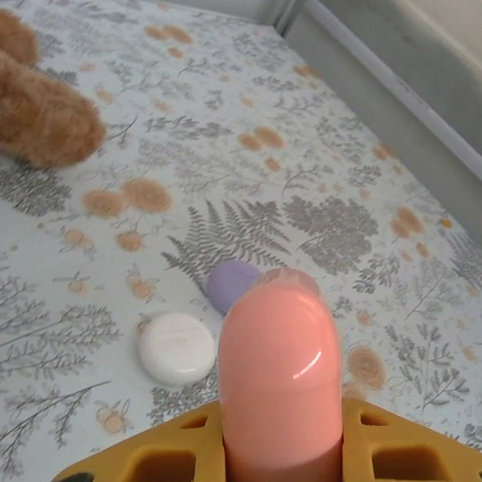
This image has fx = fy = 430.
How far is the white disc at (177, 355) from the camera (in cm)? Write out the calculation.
Actual span ≈ 4.8 cm
Endpoints: (177, 312), (177, 385)
Apparent span = 385 - 312 = 73 px
Distance from the camera = focal length * actual span / apparent span = 430 * 4.8 / 73 = 28.3 cm
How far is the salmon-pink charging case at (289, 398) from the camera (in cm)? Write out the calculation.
Actual span ≈ 2.0 cm
Endpoints: (220, 398), (342, 398)
Apparent span = 342 - 220 = 122 px
Distance from the camera = focal length * actual span / apparent span = 430 * 2.0 / 122 = 7.0 cm
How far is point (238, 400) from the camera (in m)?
0.07
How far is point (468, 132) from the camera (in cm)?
73.3
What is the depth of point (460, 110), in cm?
73.2
